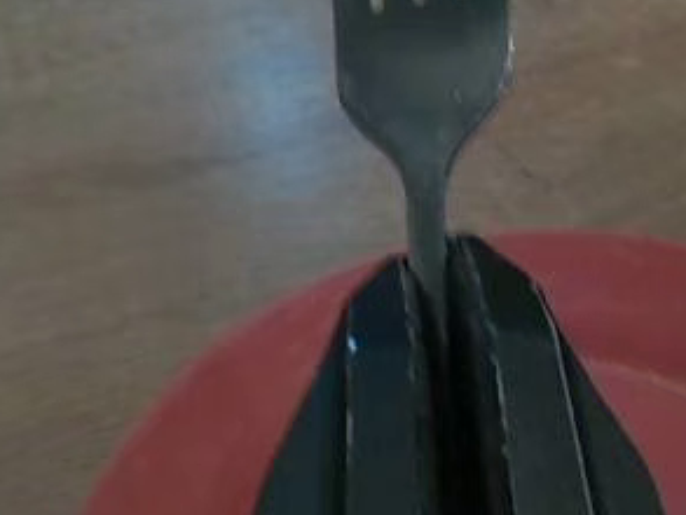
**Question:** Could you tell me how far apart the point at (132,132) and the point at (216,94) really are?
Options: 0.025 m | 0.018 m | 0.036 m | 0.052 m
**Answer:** 0.036 m

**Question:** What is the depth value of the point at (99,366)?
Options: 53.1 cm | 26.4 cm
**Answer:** 26.4 cm

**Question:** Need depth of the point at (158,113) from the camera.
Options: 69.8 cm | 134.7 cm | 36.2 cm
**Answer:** 36.2 cm

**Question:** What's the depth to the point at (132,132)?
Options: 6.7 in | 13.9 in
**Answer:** 13.9 in

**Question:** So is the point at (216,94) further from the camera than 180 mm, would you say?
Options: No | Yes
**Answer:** Yes

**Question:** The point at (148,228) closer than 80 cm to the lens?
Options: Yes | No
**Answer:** Yes

